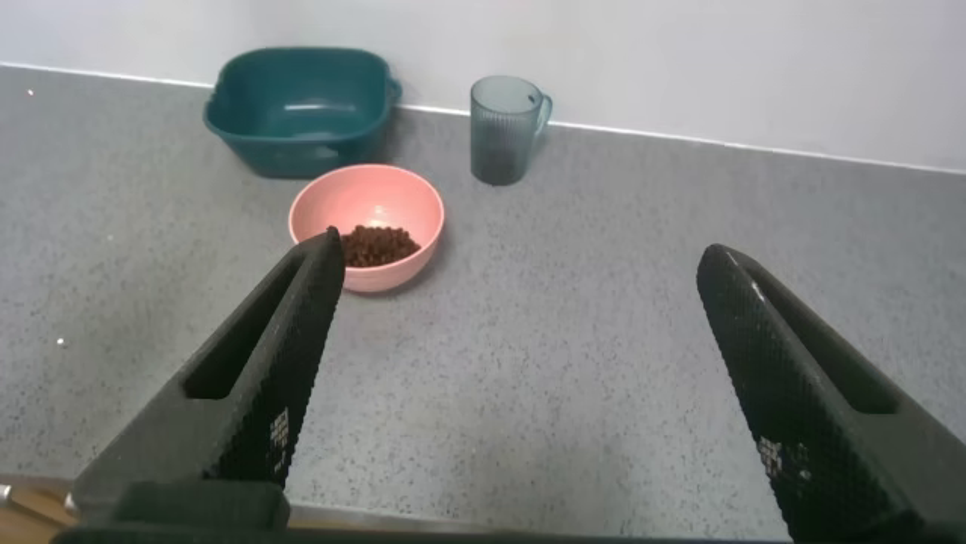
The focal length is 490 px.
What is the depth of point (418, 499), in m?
0.38
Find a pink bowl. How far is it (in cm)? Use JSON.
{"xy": [373, 195], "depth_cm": 53.4}
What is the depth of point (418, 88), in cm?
70.0
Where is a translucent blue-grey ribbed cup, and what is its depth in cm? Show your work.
Position in the image: (501, 145)
Edges: (511, 77), (511, 182)
Span in pixels = 182 - 77 = 105 px
True span: about 12.7 cm
Depth = focal length * true span / span in pixels = 490 * 12.7 / 105 = 59.3 cm
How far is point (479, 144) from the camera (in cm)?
58.9
